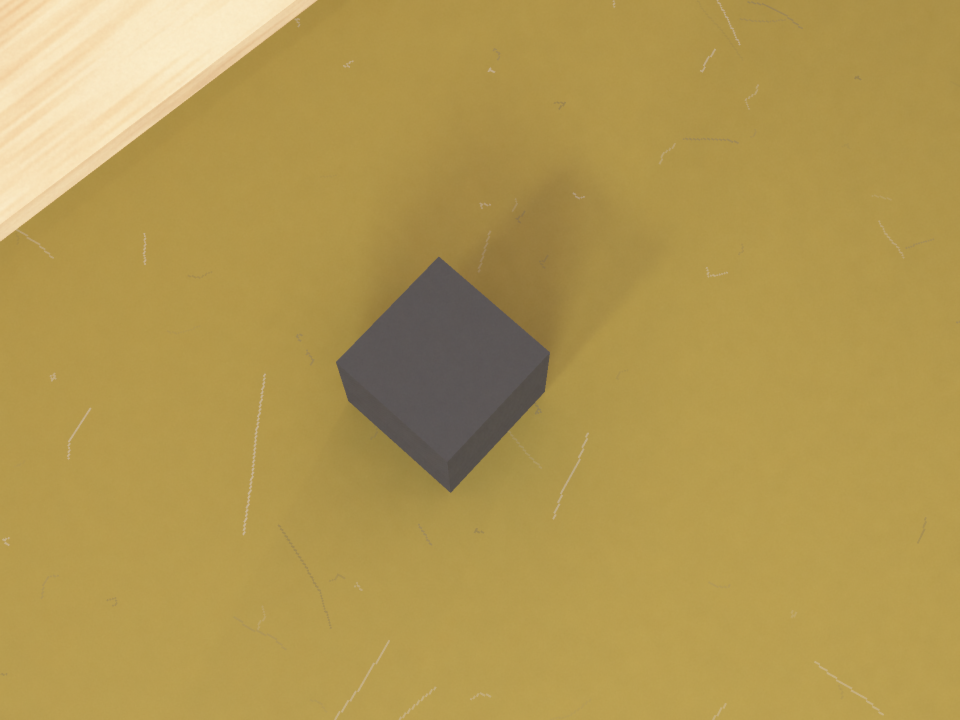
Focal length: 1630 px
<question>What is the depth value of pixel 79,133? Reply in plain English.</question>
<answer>I'd say 32.4 centimetres.</answer>
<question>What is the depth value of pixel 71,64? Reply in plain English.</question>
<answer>I'd say 32.8 centimetres.</answer>
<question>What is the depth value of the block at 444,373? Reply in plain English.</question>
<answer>I'd say 28.8 centimetres.</answer>
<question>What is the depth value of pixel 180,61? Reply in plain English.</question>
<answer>I'd say 32.8 centimetres.</answer>
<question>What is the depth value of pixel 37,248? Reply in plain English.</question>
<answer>I'd say 32.3 centimetres.</answer>
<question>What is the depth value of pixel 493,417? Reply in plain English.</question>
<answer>I'd say 28.9 centimetres.</answer>
